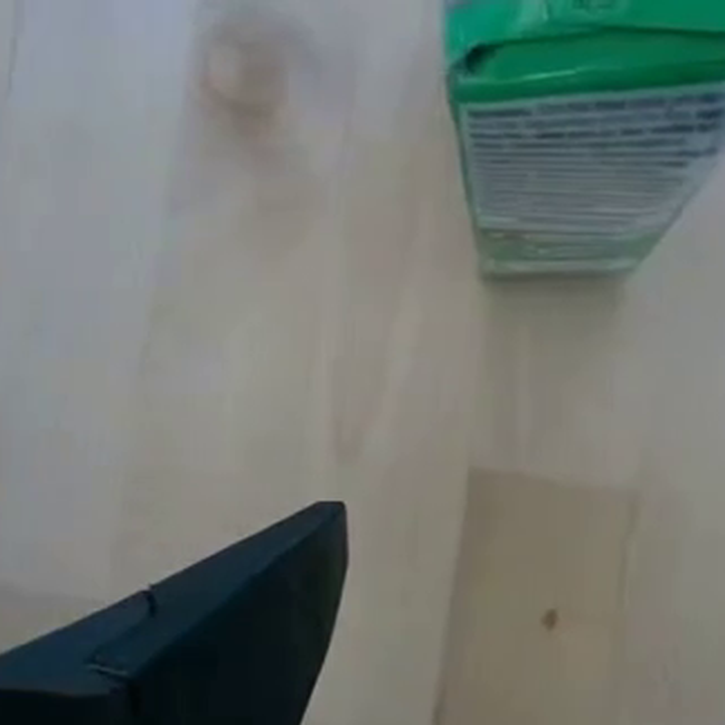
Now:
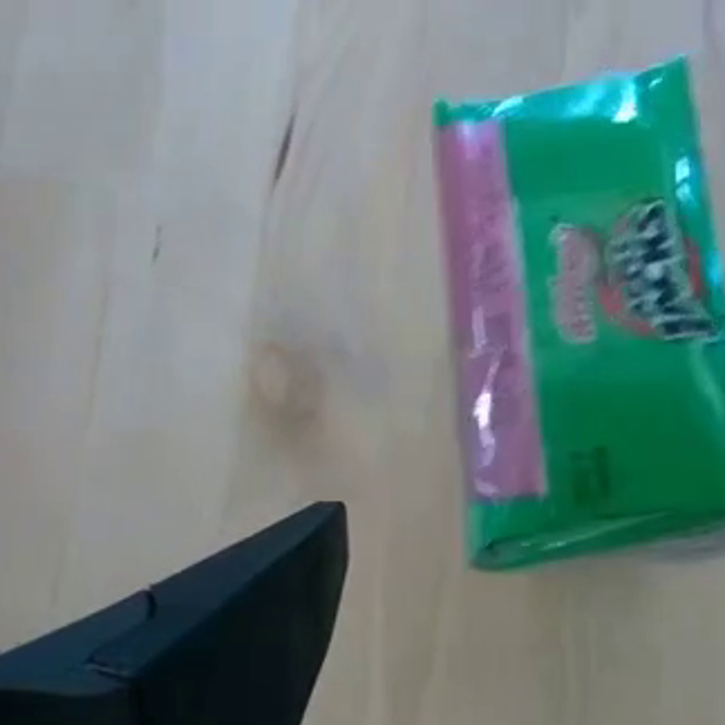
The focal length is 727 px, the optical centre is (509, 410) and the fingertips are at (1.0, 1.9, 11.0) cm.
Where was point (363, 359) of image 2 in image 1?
[330, 50]
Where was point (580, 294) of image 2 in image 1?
out of view
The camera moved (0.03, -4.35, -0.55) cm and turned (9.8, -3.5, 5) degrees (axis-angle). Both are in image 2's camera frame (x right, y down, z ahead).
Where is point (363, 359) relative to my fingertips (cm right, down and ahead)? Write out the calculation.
In image 1: (330, 50)
Lens distortion: small
With the camera's turn undone = (330, 50) rotated by (-9.8, 3.5, -5) degrees = (363, 211)
Disparity in y = 211 - 359 = -148 px
Pixels from centre = 211 - 410 = -199 px
Depth = (focal length · move down - pixels from centre · move ahead) / disparity = (727 · (-4.35) - (-199) · (-0.55)) / (-148) = (-3162.45 - 109.45) / (-148) = -3271.9 / (-148) = 22.1 cm
Right of the camera = (x - centre x) · depth / focal length = (363 - 509) · 22.1 / 727 = -4.4 cm
Down from the camera = (y - centre y) · depth / focal length = (359 - 410) · 22.1 / 727 = -1.6 cm
Offset = (right, down, depth) - fingertips = (-4.4, -1.6, 22.1) - (1.0, 1.9, 11.0) = (-5.4, -3.5, 11.1) cm
Would the fingertips close on that exact spot? no
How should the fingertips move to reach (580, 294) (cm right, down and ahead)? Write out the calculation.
In image 1: out of view, so can't triangulate
Estimated depth ≈ 9.6 cm
Right of the camera = (x - centre x) · depth / focal length = (580 - 509) · 9.6 / 727 = 0.9 cm
Down from the camera = (y - centre y) · depth / focal length = (294 - 410) · 9.6 / 727 = -1.5 cm
Offset = (right, down, depth) - fingertips = (0.9, -1.5, 9.6) - (1.0, 1.9, 11.0) = (-0.1, -3.4, -1.4) cm
Would the fingertips close on that exact spot? no
